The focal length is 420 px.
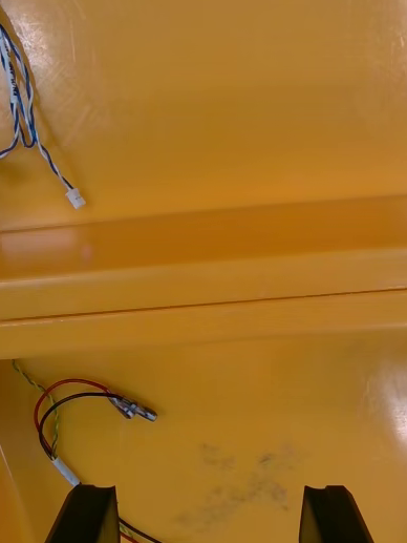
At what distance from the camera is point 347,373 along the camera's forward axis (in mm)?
222

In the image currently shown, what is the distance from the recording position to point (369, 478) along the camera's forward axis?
0.24 meters

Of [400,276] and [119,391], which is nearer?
[400,276]

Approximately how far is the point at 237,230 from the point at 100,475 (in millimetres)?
183

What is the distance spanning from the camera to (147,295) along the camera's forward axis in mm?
143

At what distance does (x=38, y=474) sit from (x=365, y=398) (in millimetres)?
206

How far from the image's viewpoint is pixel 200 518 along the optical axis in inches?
10.24

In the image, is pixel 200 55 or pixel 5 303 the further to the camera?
pixel 200 55

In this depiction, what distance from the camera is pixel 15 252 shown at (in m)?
0.17

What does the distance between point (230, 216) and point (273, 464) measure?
155 millimetres

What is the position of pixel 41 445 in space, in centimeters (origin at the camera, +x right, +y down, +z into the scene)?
(-9.7, 10.4, 24.3)

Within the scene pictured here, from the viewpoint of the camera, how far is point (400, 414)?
229 mm

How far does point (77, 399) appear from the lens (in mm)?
235

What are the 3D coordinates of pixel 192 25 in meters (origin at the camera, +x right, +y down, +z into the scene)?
(-0.004, -0.099, 0.173)

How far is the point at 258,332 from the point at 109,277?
0.180ft

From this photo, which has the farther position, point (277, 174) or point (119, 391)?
point (119, 391)

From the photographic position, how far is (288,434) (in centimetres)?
23.6

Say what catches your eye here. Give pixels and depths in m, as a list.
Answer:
- paired bins (220, 297): 0.142 m
